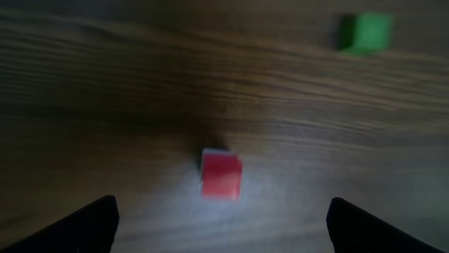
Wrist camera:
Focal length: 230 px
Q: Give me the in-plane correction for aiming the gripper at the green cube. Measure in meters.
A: Right: 0.114 m, up: 0.063 m
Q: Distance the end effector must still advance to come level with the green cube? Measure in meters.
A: 0.129 m
